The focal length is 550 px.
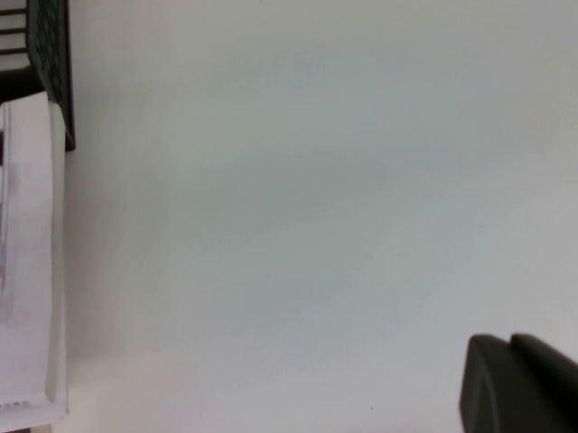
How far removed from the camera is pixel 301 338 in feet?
1.283

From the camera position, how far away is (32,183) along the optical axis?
13.22 inches

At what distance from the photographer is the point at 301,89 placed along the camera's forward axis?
19.24 inches

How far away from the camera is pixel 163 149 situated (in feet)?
1.471

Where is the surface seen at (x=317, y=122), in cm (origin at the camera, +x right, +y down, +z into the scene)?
(2.6, -9.2, 47.5)

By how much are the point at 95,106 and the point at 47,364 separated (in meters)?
0.244

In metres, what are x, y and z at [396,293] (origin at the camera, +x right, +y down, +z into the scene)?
(0.082, 0.049, 0.413)

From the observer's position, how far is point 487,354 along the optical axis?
0.104 m

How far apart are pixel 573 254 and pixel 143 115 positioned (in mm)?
369

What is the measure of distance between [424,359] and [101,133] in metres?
0.308

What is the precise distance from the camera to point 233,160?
17.72 inches

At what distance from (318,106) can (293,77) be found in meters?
0.038

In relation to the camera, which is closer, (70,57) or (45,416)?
(45,416)

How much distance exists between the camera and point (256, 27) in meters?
0.515

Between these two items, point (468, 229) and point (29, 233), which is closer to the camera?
point (29, 233)

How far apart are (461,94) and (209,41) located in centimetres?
23.4

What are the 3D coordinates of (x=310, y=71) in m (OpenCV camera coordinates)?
(0.021, -0.143, 0.498)

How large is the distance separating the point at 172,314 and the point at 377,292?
0.152 metres

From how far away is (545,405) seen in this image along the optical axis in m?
0.086

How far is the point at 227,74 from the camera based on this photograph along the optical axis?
48.8 cm

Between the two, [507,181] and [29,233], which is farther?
[507,181]
